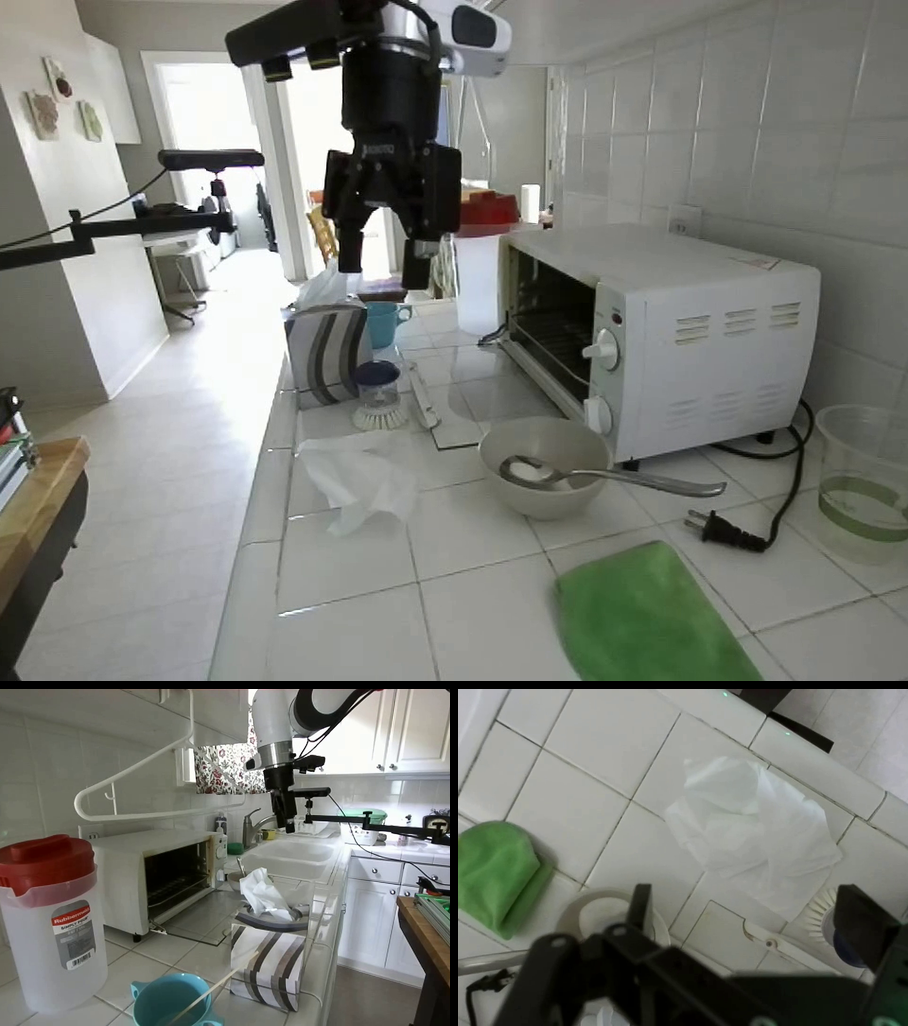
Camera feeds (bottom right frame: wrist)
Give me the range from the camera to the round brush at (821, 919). 38.7 cm
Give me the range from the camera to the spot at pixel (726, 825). 34.3 cm
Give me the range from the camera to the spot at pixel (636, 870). 39.4 cm
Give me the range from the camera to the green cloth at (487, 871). 37.1 cm
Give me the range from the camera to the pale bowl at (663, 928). 39.8 cm
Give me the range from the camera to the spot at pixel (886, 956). 9.5 cm
